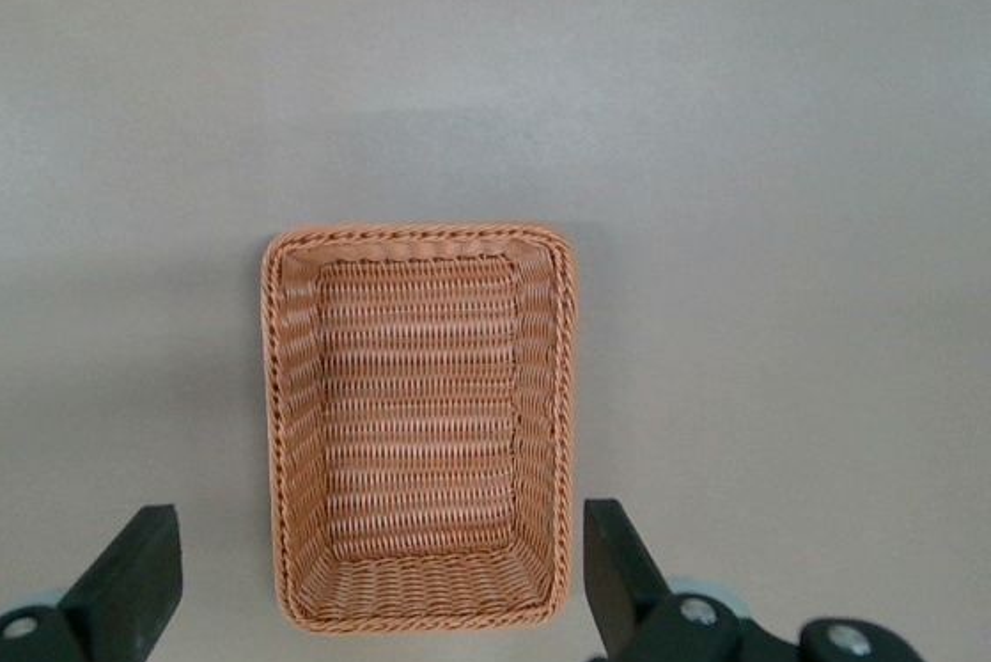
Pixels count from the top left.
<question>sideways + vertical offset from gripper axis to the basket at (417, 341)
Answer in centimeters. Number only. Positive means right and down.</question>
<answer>(0.6, 5.7)</answer>
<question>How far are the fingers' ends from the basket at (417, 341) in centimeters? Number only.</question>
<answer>42.8</answer>
